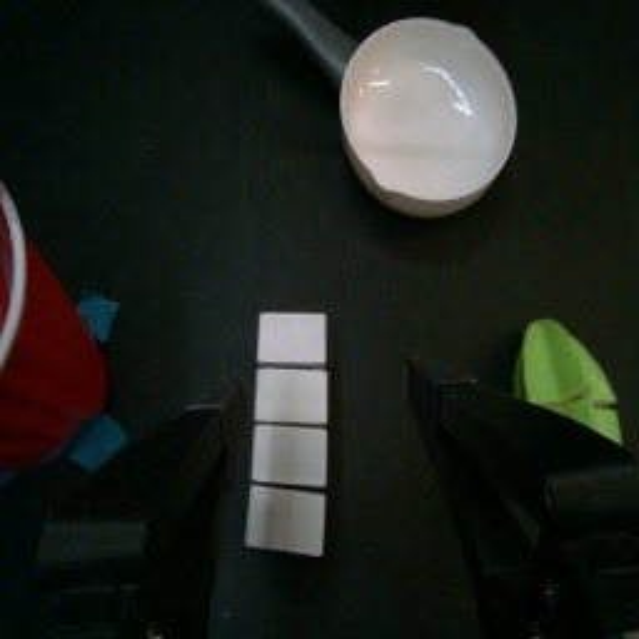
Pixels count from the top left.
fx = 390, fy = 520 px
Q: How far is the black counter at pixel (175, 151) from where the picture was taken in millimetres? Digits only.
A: 273
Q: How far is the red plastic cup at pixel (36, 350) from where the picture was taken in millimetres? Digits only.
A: 155
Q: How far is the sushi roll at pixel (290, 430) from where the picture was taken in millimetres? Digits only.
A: 198
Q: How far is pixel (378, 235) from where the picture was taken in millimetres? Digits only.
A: 262
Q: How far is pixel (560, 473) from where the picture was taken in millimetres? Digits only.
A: 73
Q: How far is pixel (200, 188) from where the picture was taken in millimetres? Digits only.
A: 265
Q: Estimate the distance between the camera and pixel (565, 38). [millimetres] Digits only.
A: 320
